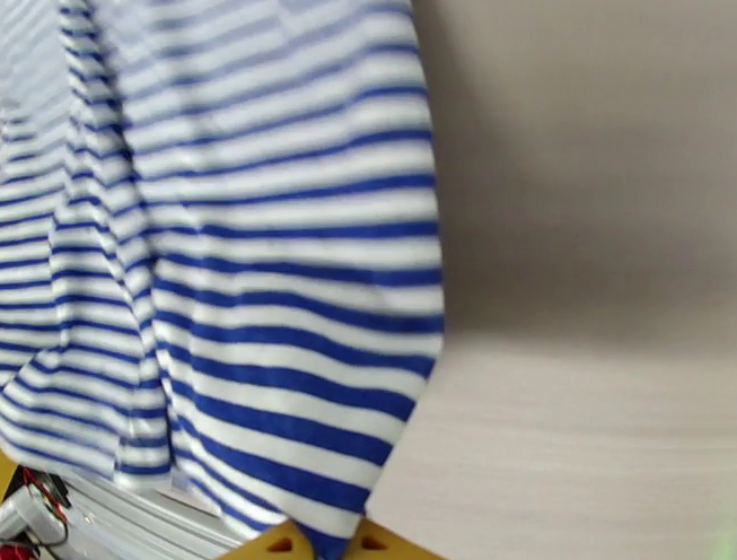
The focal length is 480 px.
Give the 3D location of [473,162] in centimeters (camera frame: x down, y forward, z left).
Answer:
(-2.7, 10.7, -2.5)

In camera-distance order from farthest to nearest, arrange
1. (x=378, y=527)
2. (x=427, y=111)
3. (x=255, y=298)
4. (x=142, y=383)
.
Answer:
(x=142, y=383) > (x=255, y=298) > (x=427, y=111) > (x=378, y=527)

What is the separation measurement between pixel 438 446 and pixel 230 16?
0.142m

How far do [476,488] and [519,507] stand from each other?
17 millimetres

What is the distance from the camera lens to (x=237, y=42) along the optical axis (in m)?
0.113

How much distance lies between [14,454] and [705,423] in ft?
0.779

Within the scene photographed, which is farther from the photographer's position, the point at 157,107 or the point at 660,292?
the point at 157,107

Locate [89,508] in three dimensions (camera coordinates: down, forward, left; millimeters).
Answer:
(198, 323, 241)

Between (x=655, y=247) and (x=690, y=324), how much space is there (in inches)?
0.91

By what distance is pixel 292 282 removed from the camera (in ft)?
0.399

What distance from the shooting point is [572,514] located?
0.133 metres

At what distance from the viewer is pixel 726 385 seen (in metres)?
0.097

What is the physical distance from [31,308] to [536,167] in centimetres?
19.0

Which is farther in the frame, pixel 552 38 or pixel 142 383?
pixel 142 383

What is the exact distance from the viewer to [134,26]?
0.119 m

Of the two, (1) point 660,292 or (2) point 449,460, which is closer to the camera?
(1) point 660,292

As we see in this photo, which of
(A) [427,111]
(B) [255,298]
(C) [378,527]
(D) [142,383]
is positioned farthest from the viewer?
(D) [142,383]

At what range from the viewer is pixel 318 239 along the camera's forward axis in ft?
0.395

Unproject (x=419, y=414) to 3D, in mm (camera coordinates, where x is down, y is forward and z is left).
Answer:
(41, 141, -16)

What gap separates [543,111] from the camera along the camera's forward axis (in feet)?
0.312

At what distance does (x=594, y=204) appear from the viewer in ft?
0.323

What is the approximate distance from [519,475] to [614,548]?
5.4 cm

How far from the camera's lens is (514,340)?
120 mm
